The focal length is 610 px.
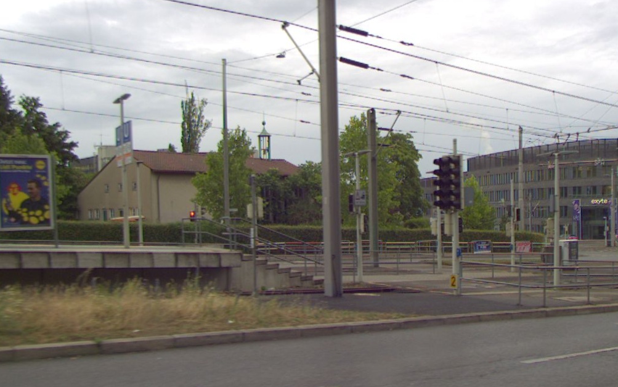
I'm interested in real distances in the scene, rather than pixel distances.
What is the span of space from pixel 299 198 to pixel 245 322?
49.8m

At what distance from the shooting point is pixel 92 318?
9.13 meters

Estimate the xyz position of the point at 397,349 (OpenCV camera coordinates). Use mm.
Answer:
(1261, 2130, 8489)

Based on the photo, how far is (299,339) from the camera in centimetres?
940

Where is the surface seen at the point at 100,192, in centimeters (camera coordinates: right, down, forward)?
(-1907, 1, 5652)

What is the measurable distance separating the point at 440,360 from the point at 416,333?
211 cm

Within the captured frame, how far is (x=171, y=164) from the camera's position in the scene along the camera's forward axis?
52576 mm

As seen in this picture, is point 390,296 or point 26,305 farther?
point 390,296

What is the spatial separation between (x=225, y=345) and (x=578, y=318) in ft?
25.0

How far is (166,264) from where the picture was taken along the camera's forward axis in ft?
53.2

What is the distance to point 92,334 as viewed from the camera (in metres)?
8.25

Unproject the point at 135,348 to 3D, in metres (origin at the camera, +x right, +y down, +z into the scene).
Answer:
(-2.40, 2.06, 8.36)

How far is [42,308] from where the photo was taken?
914cm

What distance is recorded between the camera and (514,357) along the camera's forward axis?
26.1 feet

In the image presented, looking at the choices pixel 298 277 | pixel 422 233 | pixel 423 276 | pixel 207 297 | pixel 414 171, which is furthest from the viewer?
pixel 414 171

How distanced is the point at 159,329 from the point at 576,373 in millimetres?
5678

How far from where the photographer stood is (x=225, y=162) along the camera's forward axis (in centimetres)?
4139

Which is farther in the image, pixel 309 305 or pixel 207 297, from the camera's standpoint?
pixel 309 305

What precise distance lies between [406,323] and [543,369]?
4.01 meters

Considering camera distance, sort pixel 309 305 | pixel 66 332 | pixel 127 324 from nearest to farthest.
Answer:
pixel 66 332 < pixel 127 324 < pixel 309 305

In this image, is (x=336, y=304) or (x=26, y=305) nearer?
(x=26, y=305)

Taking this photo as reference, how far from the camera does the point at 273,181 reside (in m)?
58.5

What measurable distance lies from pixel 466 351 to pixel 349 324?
264cm
